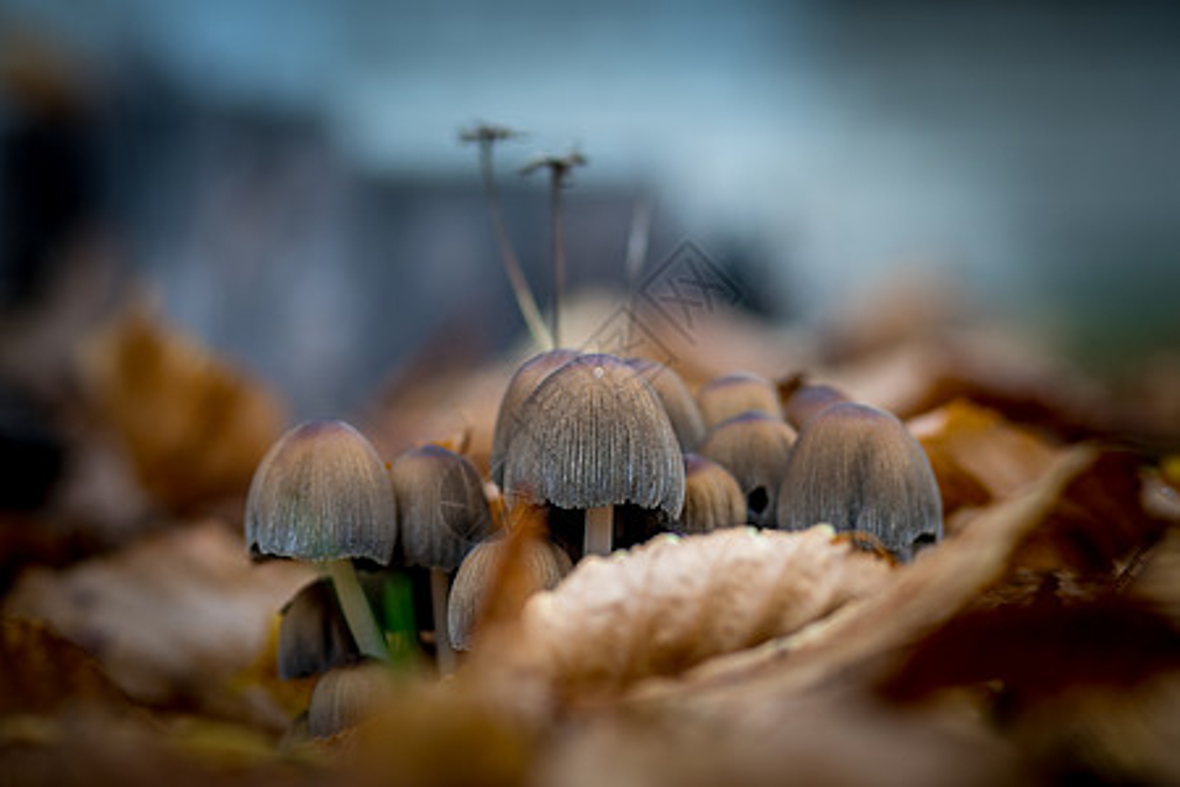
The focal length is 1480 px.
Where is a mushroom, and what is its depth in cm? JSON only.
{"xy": [326, 512], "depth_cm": 25.3}
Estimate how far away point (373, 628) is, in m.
0.28
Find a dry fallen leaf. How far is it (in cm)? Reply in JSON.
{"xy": [683, 607], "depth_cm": 21.4}
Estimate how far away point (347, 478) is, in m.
0.26
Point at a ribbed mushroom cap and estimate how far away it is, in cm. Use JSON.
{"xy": [596, 442], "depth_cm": 24.2}
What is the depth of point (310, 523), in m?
0.25
